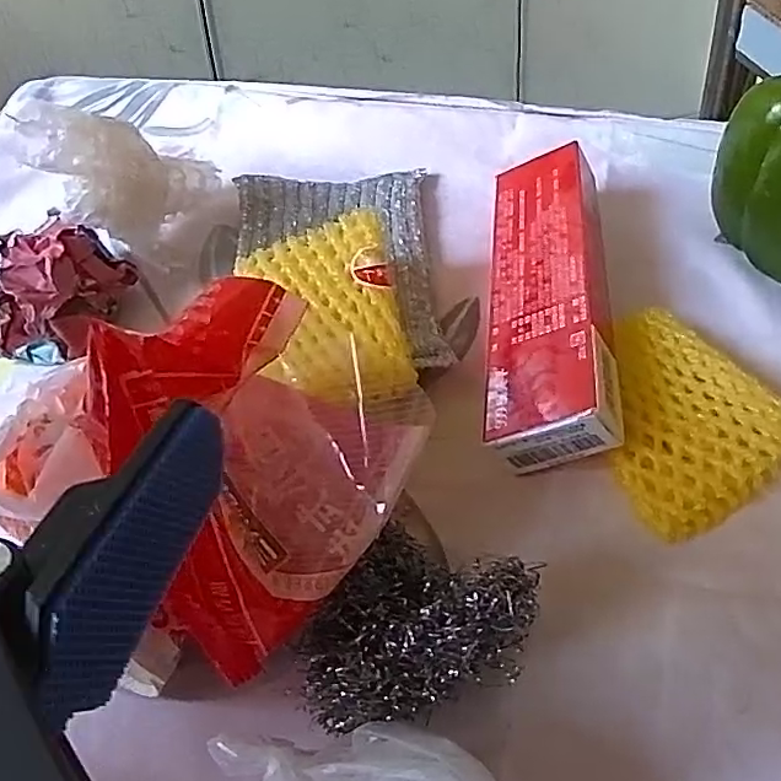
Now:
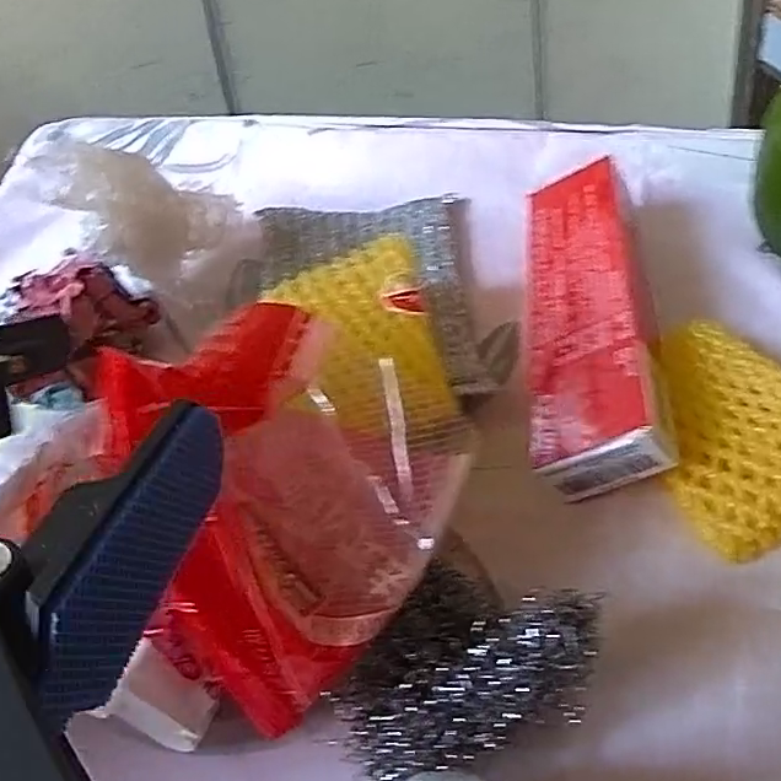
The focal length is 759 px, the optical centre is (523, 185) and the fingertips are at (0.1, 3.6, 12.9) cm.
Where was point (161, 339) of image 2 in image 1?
[138, 300]
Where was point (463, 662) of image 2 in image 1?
[411, 620]
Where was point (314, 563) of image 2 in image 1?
[277, 522]
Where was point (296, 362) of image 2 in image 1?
[268, 334]
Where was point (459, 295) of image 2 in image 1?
[424, 270]
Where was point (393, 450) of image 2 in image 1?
[353, 419]
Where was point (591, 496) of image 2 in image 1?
[537, 470]
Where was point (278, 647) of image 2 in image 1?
[241, 600]
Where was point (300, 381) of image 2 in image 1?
[270, 350]
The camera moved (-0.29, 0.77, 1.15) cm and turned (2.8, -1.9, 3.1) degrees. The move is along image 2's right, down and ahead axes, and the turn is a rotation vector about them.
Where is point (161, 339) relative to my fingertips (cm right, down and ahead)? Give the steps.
Match in image 1: (138, 300)
Lens distortion: too large to triangulate
Depth ≈ 28.0 cm
Right of the camera ≈ -14.8 cm
Down from the camera ≈ 6.3 cm
Offset = (right, down, depth) - fingertips = (-14.8, 6.3, 28.0) - (0.1, 3.6, 12.9) = (-14.9, 2.7, 15.1) cm
Would the fingertips close on that exact spot? no
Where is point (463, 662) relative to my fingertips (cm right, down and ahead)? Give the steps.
Match in image 1: (411, 620)
Lens distortion: too large to triangulate
Depth ≈ 15.0 cm
Right of the camera ≈ -1.4 cm
Down from the camera ≈ 11.0 cm
Offset = (right, down, depth) - fingertips = (-1.4, 11.0, 15.0) - (0.1, 3.6, 12.9) = (-1.5, 7.4, 2.1) cm
Would the fingertips close on that exact spot? no
